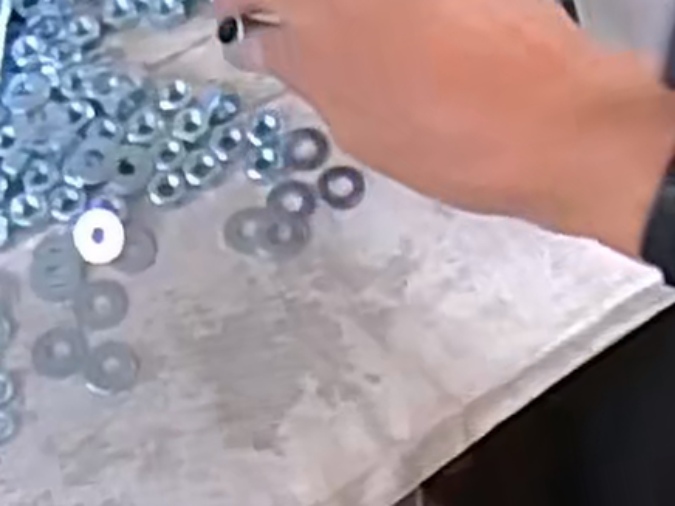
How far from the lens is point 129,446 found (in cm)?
40.5

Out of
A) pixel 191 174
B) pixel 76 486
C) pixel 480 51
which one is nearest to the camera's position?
pixel 480 51

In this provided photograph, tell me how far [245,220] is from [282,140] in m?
0.034

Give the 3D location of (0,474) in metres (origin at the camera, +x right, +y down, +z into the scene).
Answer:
(-0.115, 0.075, 0.399)

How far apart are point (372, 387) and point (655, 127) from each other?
0.438ft

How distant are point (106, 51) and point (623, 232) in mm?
217

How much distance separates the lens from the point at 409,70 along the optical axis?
1.143 ft

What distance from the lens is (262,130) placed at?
0.451 m

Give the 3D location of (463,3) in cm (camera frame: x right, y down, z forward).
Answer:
(3.4, -6.8, 34.6)

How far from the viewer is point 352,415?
414 millimetres

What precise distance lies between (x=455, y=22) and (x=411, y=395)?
13.4 centimetres

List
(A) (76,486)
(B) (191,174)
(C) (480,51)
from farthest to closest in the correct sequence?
1. (B) (191,174)
2. (A) (76,486)
3. (C) (480,51)

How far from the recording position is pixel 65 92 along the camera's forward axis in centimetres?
45.0

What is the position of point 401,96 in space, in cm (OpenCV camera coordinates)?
(1.8, -4.4, 35.3)

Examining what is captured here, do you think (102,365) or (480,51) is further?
(102,365)

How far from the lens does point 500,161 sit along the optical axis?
1.158ft

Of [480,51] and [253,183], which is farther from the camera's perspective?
[253,183]

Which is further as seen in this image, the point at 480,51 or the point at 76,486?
the point at 76,486

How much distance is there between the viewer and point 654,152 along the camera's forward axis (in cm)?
33.9

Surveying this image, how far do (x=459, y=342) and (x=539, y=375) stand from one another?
0.101ft

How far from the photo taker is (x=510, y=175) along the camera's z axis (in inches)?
13.91

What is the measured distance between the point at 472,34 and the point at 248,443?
15.4 cm

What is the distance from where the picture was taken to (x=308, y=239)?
440 mm
